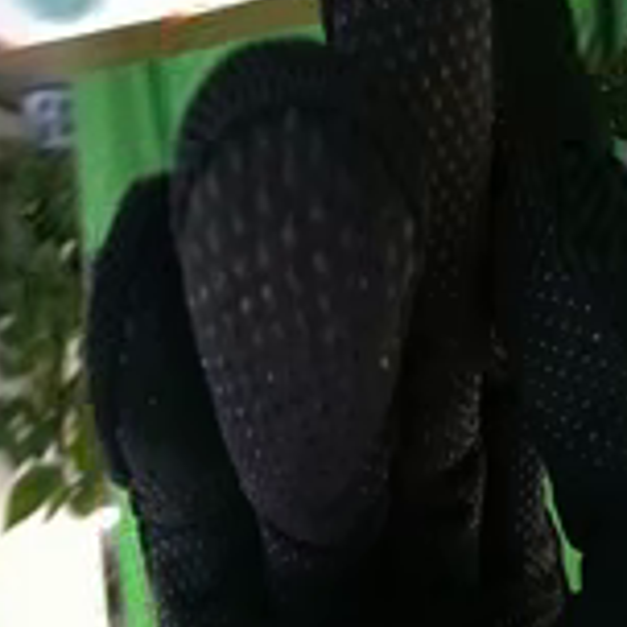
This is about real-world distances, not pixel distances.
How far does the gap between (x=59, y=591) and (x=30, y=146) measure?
153.2 centimetres

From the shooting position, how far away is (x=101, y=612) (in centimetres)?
332.4

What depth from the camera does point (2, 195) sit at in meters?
2.714

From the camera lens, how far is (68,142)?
2724 millimetres

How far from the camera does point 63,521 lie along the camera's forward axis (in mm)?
3094

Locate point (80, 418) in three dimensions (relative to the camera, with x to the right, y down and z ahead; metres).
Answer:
(-1.393, 0.359, 2.958)

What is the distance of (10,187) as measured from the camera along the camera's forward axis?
271.2 centimetres

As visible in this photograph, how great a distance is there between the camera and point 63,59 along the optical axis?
42.1 cm

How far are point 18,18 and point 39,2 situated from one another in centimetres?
2.8

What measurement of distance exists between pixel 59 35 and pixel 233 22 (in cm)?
13.0

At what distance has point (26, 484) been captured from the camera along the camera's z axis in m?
2.830

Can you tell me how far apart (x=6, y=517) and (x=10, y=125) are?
4.027 ft

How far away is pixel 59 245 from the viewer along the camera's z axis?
2.737 m

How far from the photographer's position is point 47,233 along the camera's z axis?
8.937 ft

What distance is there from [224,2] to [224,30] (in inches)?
1.54

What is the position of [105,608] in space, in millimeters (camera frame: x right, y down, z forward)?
(-1431, 1153, 3358)

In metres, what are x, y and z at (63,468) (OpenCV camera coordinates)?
(-1.478, 0.522, 2.933)
